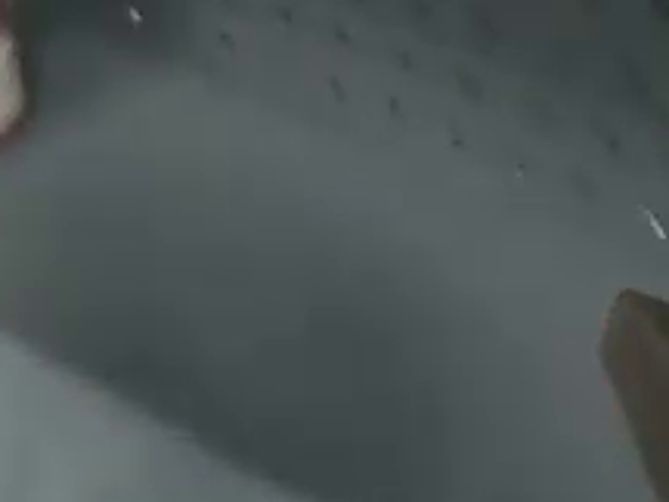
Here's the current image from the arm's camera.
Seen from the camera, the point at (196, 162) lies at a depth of 42 cm.
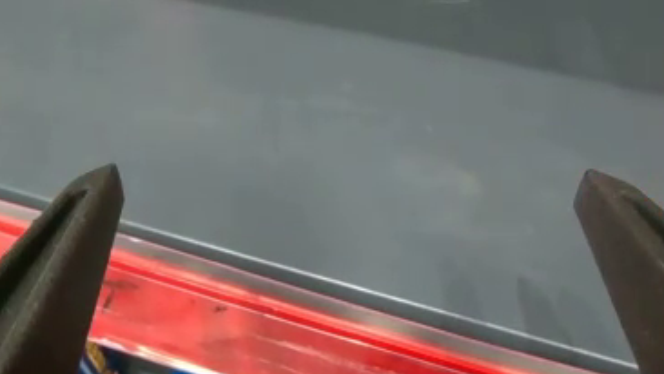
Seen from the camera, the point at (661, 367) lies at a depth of 9 cm.
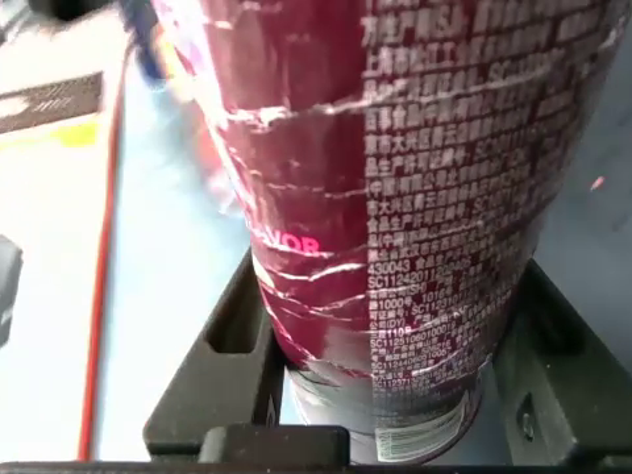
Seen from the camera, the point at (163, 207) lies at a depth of 33 cm.
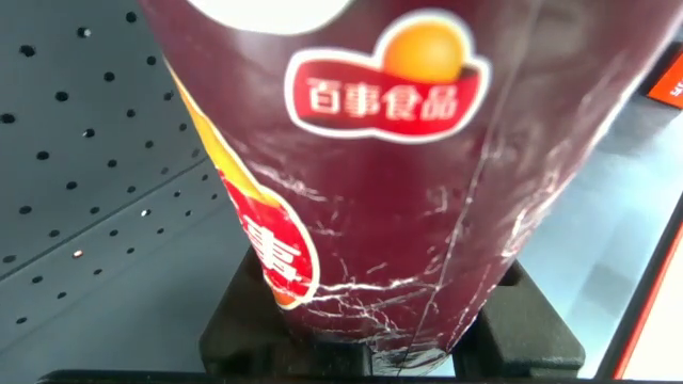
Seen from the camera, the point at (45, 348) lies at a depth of 22 cm.
